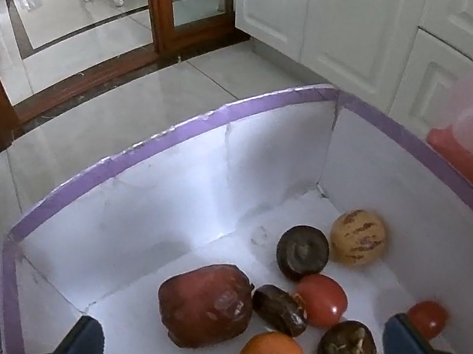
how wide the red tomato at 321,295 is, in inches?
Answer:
1.2 in
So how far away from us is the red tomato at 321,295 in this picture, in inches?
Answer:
9.1 in
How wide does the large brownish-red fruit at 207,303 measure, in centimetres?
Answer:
6.0 cm
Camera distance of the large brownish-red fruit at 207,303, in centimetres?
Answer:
20.6 cm
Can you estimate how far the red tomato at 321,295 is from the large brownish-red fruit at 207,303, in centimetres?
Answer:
8.1 cm
